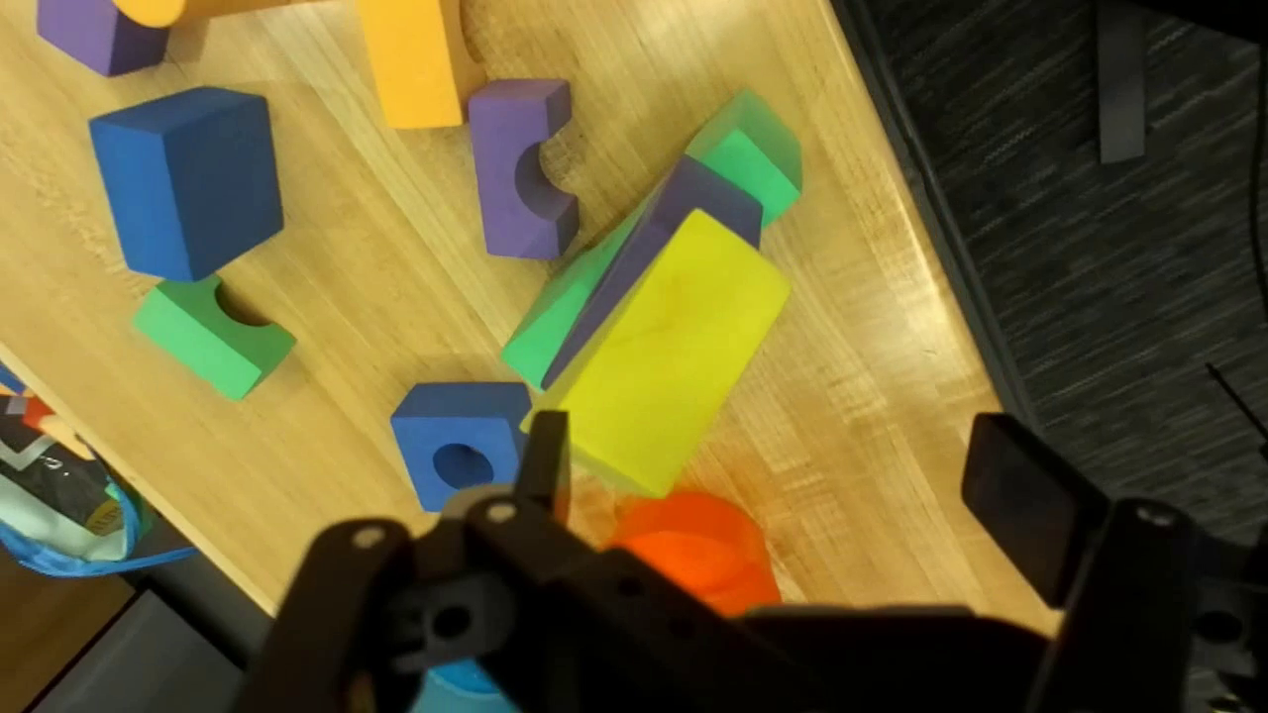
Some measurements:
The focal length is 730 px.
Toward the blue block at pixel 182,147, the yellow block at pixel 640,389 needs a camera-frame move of 20.6 centimeters left, 10.4 centimeters up and 13.6 centimeters forward.
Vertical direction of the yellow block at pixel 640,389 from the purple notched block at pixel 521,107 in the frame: down
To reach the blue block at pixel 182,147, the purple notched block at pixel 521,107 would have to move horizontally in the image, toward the left.
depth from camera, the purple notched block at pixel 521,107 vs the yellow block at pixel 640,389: farther
